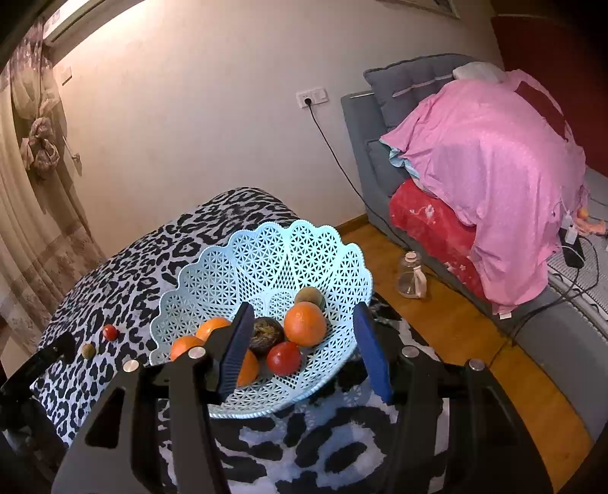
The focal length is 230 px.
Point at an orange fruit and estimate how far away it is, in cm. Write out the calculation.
Pixel: (304, 325)
Endpoints: (287, 313), (325, 335)
Apparent size = sqrt((325 - 287)^2 + (335 - 313)^2) = 44 px
True size: about 3.6 cm
Distance from the camera = focal length * true size / apparent size = 230 * 3.6 / 44 = 18.8 cm
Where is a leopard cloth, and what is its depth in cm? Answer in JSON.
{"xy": [330, 443], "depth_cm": 11.8}
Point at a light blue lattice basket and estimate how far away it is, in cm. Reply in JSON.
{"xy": [262, 266], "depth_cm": 27.9}
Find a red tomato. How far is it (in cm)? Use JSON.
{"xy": [284, 359], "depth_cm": 17.0}
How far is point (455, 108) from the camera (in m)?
0.76
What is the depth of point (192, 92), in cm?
90.3
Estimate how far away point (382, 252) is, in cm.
131.3
